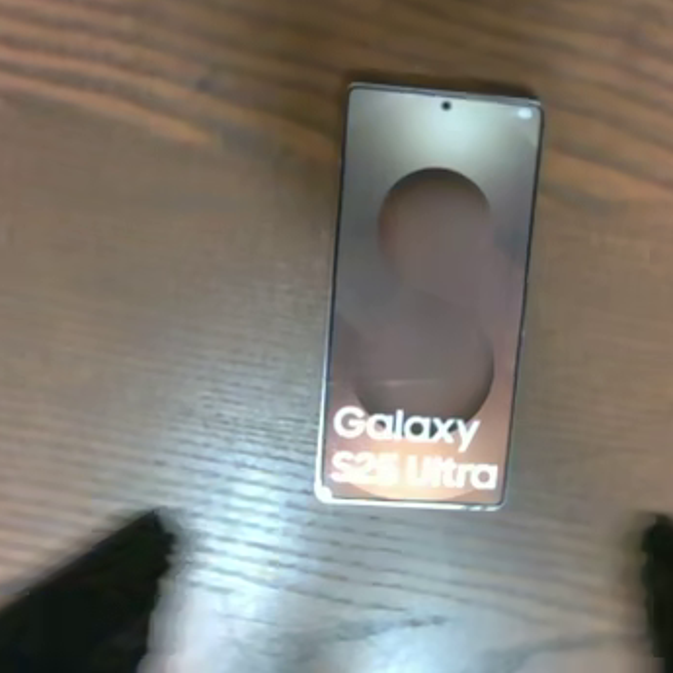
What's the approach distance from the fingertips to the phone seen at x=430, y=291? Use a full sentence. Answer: The phone seen at x=430, y=291 lies ahead of the gripper tips, along the gripper axis, by 16.1 cm.
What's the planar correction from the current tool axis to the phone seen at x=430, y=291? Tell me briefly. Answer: You'd move 0.9 cm to the right and 2.8 cm down.
